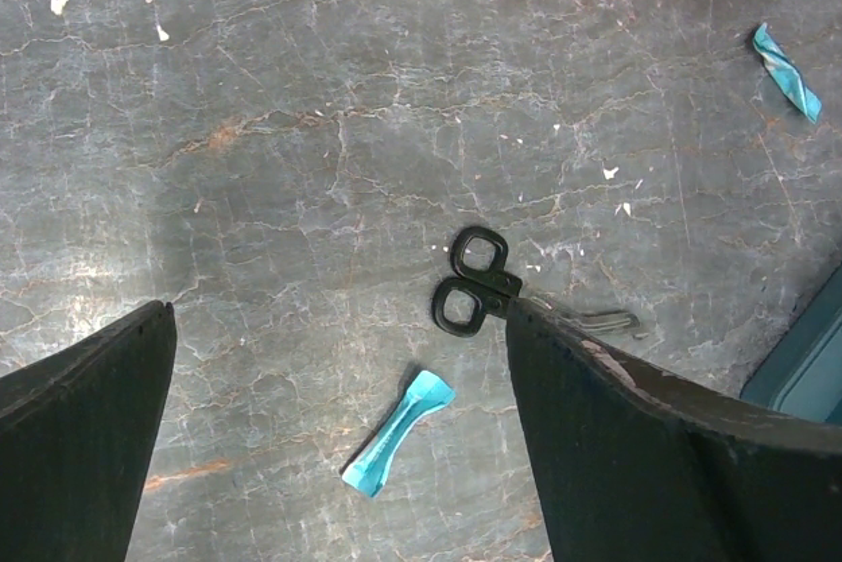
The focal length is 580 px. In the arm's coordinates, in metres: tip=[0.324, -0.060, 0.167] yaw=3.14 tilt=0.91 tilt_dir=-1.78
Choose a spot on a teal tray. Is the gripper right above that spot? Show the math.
Teal tray: at (830, 379)
Spot straight below the gripper: (264, 278)
Offset right in the picture ≈ 0.400 m
Offset up in the picture ≈ -0.080 m
Picture right, in the arm's axes = (cos(yaw), sin(yaw)) = (cos(3.14), sin(3.14)) = (-1.000, 0.002)
Picture up, in the arm's axes = (-sin(yaw), cos(yaw)) = (-0.002, -1.000)
Move = offset right · picture right + offset up · picture up = 0.400 · (-1.000, 0.002) + (-0.080) · (-0.002, -1.000) = (-0.400, 0.081) m
New position = tip + move = (0.324, -0.060) + (-0.400, 0.081) = (-0.076, 0.021) m
Length of the move = √((-0.400)² + 0.081²) = 0.408 m
Lined up (within 0.02 m)? 0.408 ≥ 0.02, so no
